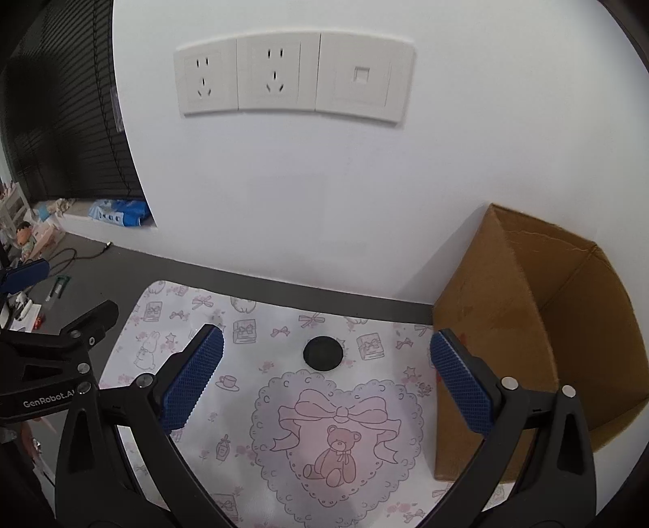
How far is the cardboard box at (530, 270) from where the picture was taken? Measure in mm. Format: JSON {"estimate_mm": 299}
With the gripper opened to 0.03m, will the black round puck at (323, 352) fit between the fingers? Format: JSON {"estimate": false}
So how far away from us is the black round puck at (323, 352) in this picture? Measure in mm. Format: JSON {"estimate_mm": 326}
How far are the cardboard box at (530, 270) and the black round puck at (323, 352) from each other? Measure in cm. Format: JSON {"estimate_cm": 34.7}
